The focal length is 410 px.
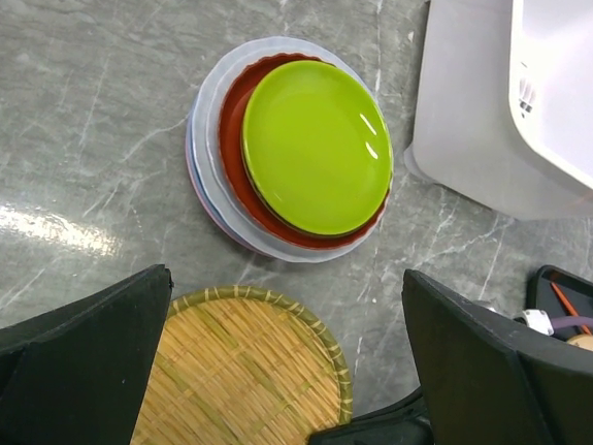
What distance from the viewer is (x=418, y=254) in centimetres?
48.8

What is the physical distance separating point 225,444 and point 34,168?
0.26 m

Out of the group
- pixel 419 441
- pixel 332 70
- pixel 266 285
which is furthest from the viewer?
pixel 266 285

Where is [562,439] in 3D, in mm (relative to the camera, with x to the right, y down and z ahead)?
(40, 33, 59)

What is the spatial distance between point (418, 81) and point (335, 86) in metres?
0.22

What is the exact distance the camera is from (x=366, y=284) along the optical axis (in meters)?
0.45

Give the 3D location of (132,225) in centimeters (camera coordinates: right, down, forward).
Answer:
(-13.9, 0.3, 34.3)

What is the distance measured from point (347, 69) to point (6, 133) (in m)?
0.30

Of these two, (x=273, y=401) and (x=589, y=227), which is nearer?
(x=273, y=401)

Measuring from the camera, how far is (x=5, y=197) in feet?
1.00

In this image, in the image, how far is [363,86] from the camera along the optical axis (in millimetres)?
406

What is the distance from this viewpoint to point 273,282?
1.294 ft

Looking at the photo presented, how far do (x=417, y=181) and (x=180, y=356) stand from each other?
0.35 metres

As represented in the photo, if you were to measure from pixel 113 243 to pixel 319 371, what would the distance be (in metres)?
0.20

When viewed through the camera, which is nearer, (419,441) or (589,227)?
(419,441)

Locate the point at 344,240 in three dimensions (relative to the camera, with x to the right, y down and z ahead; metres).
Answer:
(0.042, 0.015, 0.353)

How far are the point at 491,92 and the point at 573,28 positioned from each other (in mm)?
355

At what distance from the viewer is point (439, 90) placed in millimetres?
457

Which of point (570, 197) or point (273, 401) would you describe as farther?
point (570, 197)

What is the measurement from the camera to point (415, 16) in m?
0.56

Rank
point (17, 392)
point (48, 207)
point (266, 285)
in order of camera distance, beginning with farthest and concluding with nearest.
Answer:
point (266, 285)
point (48, 207)
point (17, 392)

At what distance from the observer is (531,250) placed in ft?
1.95

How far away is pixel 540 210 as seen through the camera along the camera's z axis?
495 millimetres
